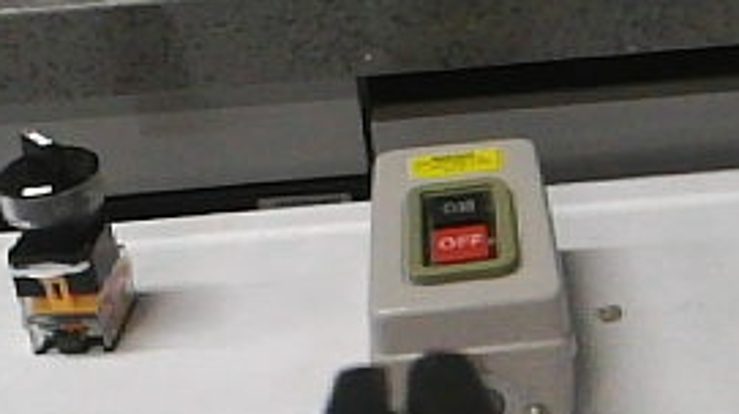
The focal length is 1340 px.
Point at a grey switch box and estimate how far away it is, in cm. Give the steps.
Position in the image: (464, 251)
Opposite edges: (368, 294), (561, 283)
Size in pixels = √((561 − 368)² + (294 − 283)²) = 193 px
Actual size ≈ 5.6 cm
Depth = focal length × actual size ÷ size in pixels = 1340 × 5.6 ÷ 193 = 38.9 cm
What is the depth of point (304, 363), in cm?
44.5
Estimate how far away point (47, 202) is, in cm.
43.7
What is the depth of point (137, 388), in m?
0.442
